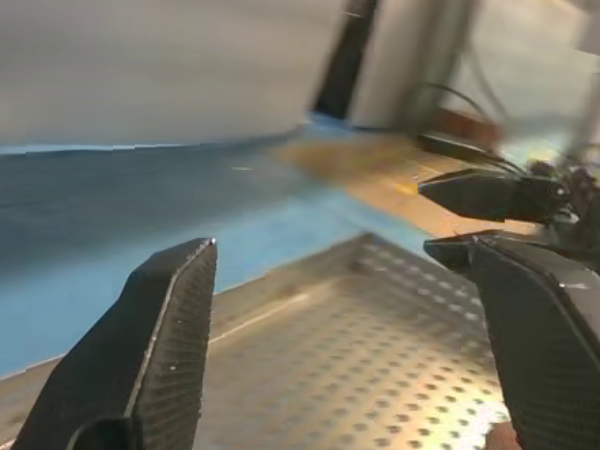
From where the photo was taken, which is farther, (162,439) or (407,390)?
(407,390)

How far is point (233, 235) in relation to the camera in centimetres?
46.9

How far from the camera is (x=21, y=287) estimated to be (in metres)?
0.335

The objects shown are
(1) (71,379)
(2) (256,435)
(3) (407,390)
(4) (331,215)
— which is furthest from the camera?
(4) (331,215)

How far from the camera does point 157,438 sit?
68mm

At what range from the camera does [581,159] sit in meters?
0.841

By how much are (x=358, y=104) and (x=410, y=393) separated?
74.6cm

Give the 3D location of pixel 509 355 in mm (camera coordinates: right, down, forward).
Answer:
(35, 22, 91)

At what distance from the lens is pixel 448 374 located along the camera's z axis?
1.240 ft

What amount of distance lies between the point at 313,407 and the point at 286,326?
7.5 cm

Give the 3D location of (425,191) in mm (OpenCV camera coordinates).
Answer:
(86, -23, 369)

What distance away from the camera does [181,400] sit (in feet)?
0.258

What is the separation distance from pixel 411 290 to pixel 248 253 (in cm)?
14.4

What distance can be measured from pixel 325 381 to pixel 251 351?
5.1 centimetres

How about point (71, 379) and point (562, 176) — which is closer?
point (71, 379)

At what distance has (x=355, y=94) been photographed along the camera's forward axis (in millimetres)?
1000

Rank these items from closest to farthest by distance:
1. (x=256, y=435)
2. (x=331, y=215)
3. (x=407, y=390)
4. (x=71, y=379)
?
(x=71, y=379) < (x=256, y=435) < (x=407, y=390) < (x=331, y=215)

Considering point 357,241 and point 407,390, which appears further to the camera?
point 357,241

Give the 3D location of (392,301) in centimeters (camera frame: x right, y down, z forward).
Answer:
(7.7, 6.4, 45.2)

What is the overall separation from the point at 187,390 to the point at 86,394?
0.020 meters

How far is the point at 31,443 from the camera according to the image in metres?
0.060

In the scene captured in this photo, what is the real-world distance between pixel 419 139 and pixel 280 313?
0.682 meters

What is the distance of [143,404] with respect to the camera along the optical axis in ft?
0.208
